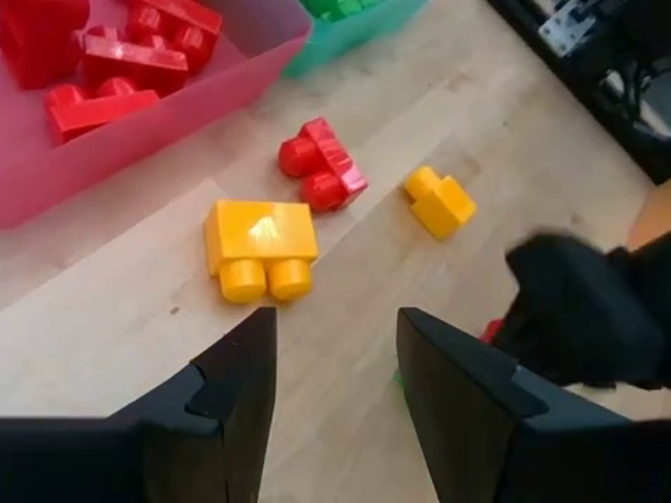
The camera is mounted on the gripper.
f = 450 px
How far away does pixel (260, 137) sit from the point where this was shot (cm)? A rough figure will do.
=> 35 centimeters
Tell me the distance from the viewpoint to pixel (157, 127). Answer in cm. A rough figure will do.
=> 26 centimeters
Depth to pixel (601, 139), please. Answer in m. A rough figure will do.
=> 0.64 meters
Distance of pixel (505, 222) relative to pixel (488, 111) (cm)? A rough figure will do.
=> 15 centimeters
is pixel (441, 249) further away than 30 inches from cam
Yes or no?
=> no
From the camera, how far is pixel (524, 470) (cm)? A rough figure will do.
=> 6 centimeters
